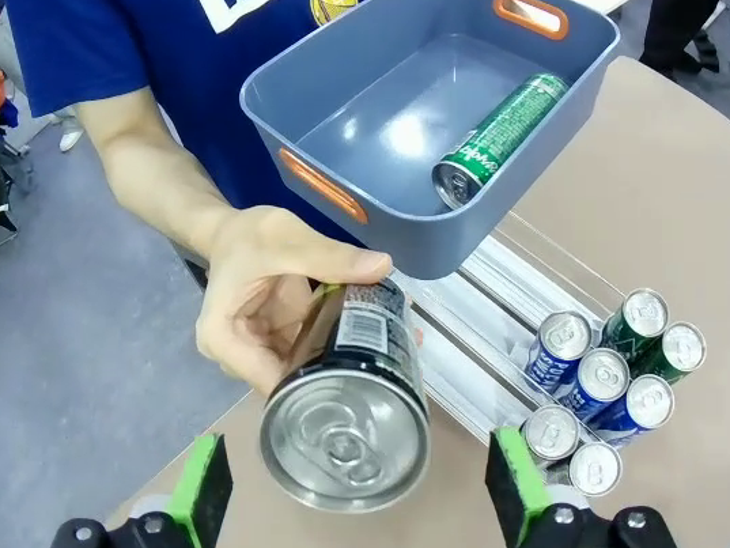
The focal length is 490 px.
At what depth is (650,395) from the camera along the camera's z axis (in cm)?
39.2

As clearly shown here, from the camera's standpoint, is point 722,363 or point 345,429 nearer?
point 345,429

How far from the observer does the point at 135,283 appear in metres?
1.820

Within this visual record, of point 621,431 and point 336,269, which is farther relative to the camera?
point 621,431

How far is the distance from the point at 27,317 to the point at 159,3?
2.017 m

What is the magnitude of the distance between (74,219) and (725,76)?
338.5 centimetres

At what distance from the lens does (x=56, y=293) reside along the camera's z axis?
1862 mm

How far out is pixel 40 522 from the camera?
4.472 feet

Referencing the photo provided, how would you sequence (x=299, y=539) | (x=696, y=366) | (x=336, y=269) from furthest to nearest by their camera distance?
(x=299, y=539)
(x=696, y=366)
(x=336, y=269)

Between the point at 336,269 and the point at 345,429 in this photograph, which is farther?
the point at 336,269

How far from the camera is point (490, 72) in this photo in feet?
1.445

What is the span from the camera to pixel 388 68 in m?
0.446

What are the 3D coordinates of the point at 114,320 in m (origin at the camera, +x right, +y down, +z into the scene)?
(-0.981, 0.177, 1.746)

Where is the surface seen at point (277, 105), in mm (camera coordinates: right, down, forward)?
(-70, -136, 375)

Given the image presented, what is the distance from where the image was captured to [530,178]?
1.125 ft

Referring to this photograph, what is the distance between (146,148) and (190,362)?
1.357 m

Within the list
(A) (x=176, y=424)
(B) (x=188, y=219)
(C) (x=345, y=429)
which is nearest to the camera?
(C) (x=345, y=429)

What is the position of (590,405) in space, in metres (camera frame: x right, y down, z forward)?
(0.214, 0.123, 0.419)

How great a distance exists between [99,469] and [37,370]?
55.8 centimetres

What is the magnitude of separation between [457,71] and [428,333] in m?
0.315

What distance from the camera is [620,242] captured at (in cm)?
61.8

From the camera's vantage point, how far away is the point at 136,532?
9.0cm

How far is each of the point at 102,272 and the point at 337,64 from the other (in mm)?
1844
